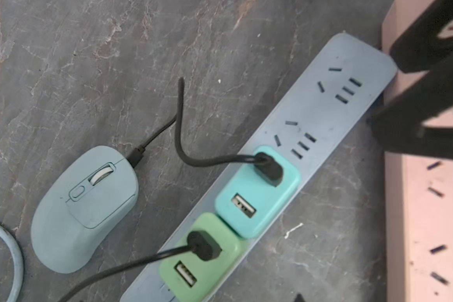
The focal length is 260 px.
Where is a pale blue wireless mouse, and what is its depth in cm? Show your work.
Position in the image: (92, 195)
Endpoints: (39, 259), (124, 157)
Size in the image = √((124 - 39)² + (259 - 157)²) = 133 px
Physical size ≈ 9.9 cm
Depth = focal length · physical size / size in the image = 260 · 9.9 / 133 = 19.4 cm
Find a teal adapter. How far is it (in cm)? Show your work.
Position in the image: (250, 201)
Endpoints: (234, 174), (279, 211)
Size in the image = √((279 - 234)² + (211 - 174)²) = 58 px
Physical size ≈ 2.6 cm
Depth = focal length · physical size / size in the image = 260 · 2.6 / 58 = 11.7 cm
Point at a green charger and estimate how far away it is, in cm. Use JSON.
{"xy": [191, 276], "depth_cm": 12.8}
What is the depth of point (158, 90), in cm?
23.4
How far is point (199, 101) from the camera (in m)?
0.221
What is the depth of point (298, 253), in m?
0.182
